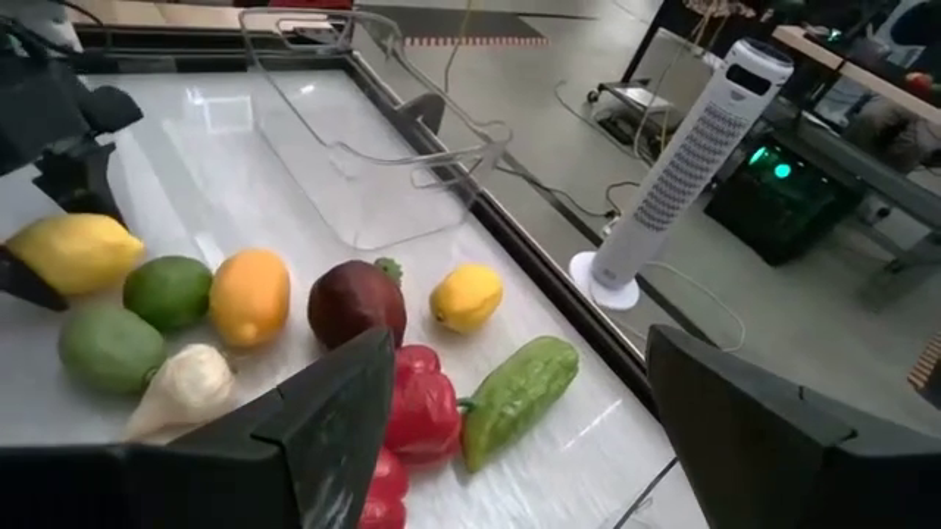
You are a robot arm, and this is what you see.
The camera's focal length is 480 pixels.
If this photo were rotated a quarter turn counterclockwise, would the red pepper located at column 422, row 431 end up above or below the lemon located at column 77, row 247? -> above
Is pulling the red pepper located at column 422, row 431 to the left in the photo a way to move it away from the lemon? -> no
